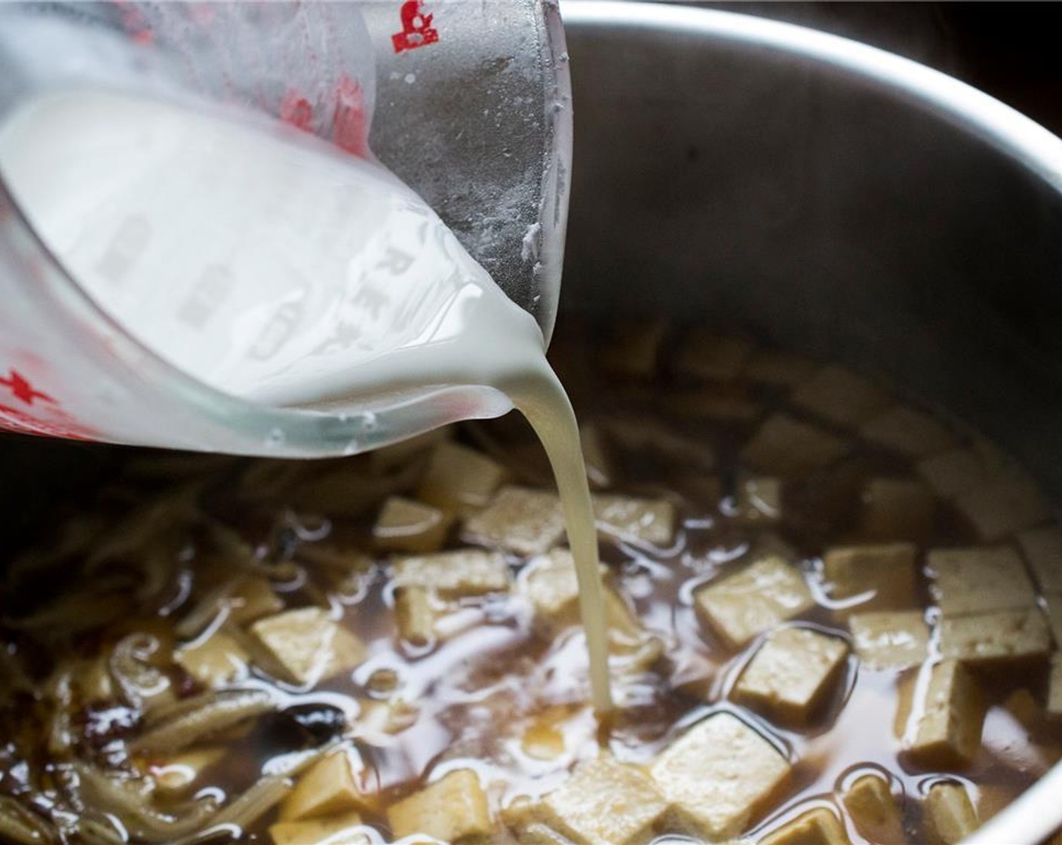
Q1. Could you estimate how far the cubed tofu at (453, 573) is from the camera?
A: 24.2 inches
B: 48.8 inches
C: 12.0 inches
A1. C

Q2. Figure out the length of the cubed tofu at (453, 573). (in inches)
A2. 0.7 inches

Q3. The mushroom strip at (204, 720) — depth?
A: 15.9 inches
B: 11.2 inches
A3. B

Q4. What is the Euclidean distance between the cubed tofu at (453, 573) and the mushroom strip at (204, 720)?
A: 1.7 inches
B: 2.5 inches
C: 1.2 inches
A4. A

